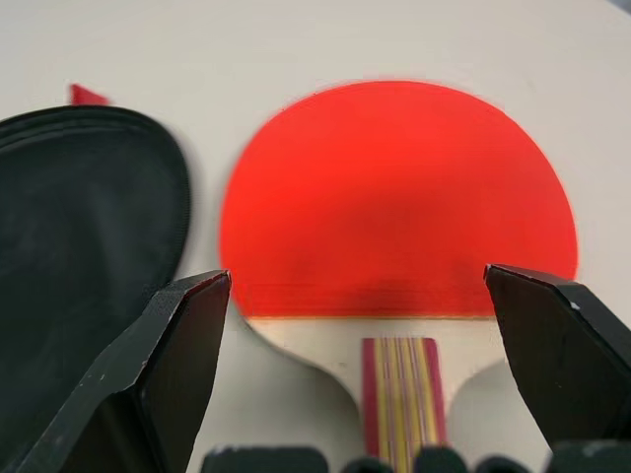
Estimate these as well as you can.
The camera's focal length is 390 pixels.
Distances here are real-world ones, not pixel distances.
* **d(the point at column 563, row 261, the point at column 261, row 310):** 11.5 cm
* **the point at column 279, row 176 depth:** 17.8 cm
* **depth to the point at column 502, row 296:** 9.7 cm
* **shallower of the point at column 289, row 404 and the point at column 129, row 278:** the point at column 289, row 404
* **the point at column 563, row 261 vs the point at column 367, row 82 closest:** the point at column 563, row 261
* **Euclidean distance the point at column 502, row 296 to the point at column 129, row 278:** 14.8 cm
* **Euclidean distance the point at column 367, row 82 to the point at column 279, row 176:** 7.7 cm
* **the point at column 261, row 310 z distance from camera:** 14.6 cm
